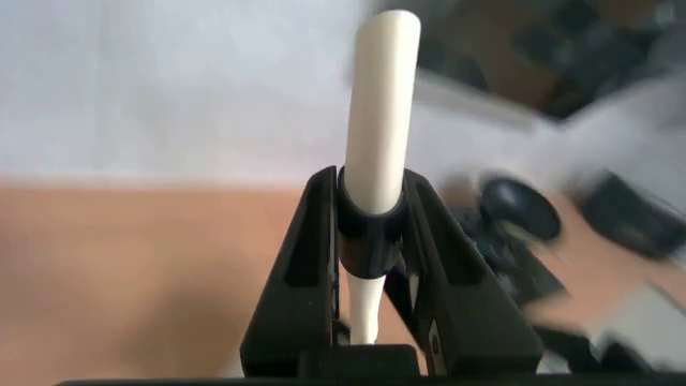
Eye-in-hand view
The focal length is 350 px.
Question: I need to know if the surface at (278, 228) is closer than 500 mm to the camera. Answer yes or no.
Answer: no

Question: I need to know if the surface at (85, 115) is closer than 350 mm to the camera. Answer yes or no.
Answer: no

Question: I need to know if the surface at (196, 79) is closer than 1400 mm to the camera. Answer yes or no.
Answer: yes

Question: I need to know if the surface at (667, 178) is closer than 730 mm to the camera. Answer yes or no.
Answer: no

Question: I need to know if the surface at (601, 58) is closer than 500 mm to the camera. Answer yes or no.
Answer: no

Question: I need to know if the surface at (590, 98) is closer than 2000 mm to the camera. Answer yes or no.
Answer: yes

